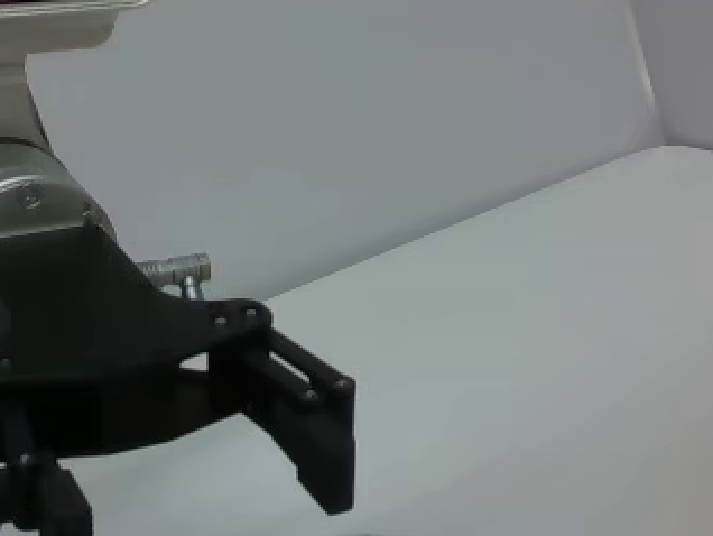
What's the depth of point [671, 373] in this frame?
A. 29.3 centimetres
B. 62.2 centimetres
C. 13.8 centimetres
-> B.
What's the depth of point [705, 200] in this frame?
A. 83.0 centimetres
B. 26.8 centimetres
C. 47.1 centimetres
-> A.
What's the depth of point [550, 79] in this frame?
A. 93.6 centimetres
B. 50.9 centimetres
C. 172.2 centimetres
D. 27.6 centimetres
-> A.
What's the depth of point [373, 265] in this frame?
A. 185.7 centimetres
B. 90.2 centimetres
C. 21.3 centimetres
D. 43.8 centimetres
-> B.
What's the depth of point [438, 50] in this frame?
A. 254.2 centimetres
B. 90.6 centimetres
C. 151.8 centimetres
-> B.
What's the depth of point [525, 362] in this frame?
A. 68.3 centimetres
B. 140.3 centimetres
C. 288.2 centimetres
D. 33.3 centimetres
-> A.
